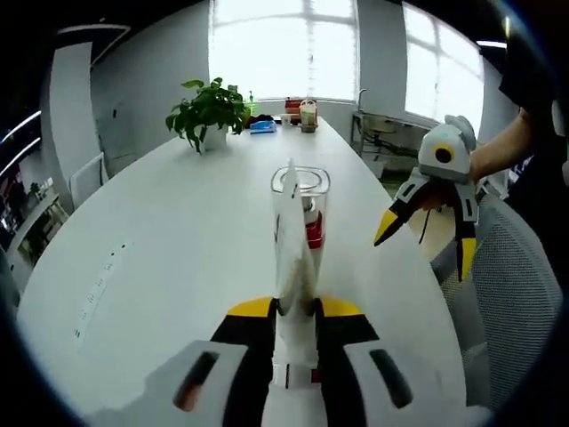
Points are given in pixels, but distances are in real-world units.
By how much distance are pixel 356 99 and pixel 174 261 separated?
235.5cm

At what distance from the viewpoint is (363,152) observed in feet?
6.16

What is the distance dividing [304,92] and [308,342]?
2354mm

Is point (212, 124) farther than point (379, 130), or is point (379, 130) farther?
point (379, 130)

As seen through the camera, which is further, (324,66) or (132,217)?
(324,66)

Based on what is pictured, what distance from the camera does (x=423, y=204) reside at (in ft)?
0.73

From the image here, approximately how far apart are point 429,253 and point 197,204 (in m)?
1.69

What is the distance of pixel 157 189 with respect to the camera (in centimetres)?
48.7

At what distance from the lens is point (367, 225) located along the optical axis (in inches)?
13.25

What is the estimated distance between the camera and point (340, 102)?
1.89m

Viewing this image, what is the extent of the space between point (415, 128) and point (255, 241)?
8.389 feet

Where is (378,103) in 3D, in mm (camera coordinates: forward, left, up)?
(1823, -1107, 1345)

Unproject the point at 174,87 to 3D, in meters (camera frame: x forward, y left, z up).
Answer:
(1.686, 1.467, 1.625)

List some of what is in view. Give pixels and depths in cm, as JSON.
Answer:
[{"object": "potted plant", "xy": [206, 111], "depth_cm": 59.7}]

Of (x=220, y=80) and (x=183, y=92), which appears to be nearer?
(x=220, y=80)

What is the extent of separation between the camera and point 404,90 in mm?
1664

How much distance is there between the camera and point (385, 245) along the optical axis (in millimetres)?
292

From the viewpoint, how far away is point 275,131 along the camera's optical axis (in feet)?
3.30
